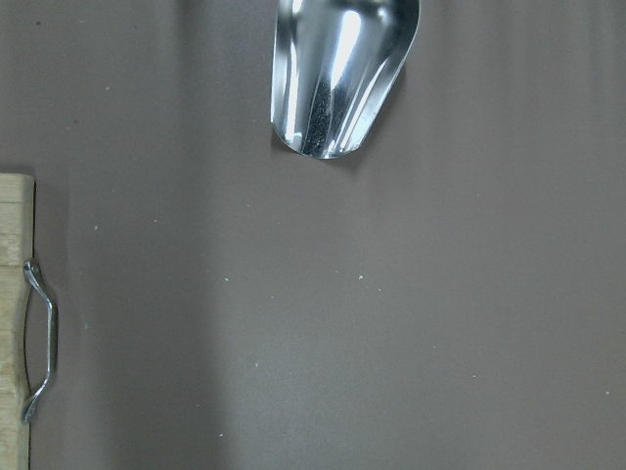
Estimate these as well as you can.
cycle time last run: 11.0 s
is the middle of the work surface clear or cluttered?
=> Clear, just small specks
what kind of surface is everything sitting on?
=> It's a plain, smooth grey-brown surface with a few small light specks.
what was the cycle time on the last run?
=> 11.0 s
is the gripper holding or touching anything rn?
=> Can't tell, no gripper fingers clearly visible
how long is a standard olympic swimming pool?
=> An Olympic swimming pool is 50 metres long.
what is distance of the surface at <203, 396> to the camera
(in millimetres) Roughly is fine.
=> ~344 mm
